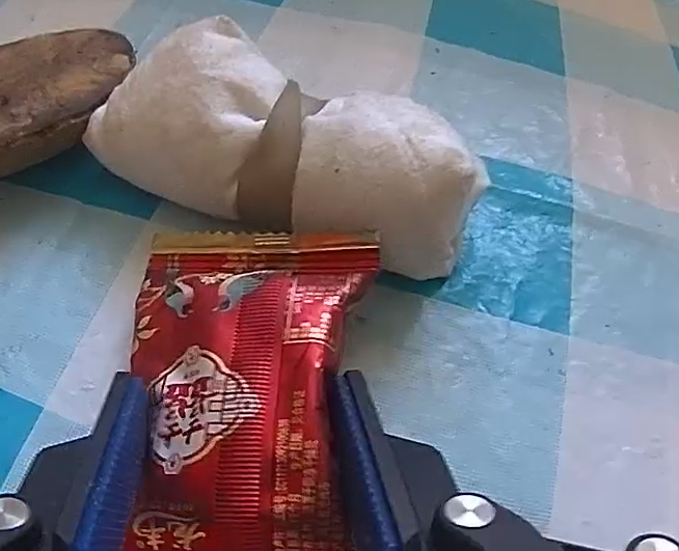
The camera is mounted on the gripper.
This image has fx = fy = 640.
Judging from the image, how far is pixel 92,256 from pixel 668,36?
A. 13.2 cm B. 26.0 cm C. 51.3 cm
B.
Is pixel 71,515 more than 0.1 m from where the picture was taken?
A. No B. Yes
A.
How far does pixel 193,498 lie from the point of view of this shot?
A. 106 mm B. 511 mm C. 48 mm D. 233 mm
A.
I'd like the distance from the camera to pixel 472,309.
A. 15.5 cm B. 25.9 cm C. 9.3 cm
A.
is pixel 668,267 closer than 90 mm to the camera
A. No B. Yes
A.
